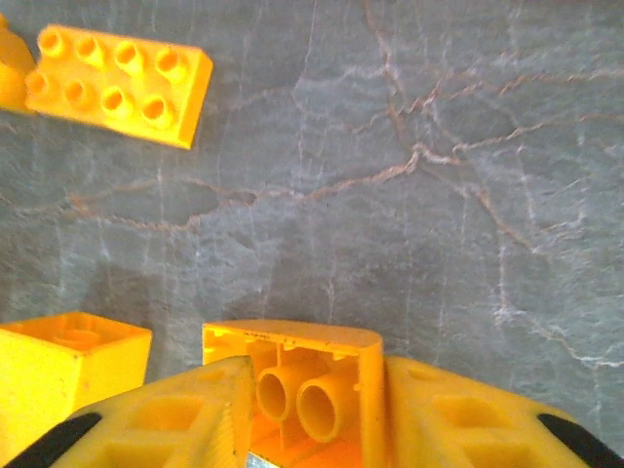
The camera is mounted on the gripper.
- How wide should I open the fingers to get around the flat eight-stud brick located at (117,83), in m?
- Best guess: 0.031 m.
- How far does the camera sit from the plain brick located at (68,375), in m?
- Estimated at 0.100 m.
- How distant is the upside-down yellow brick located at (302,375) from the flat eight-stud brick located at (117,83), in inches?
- My estimate is 4.5 in.
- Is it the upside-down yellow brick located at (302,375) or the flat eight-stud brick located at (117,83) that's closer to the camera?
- The upside-down yellow brick sits closer.
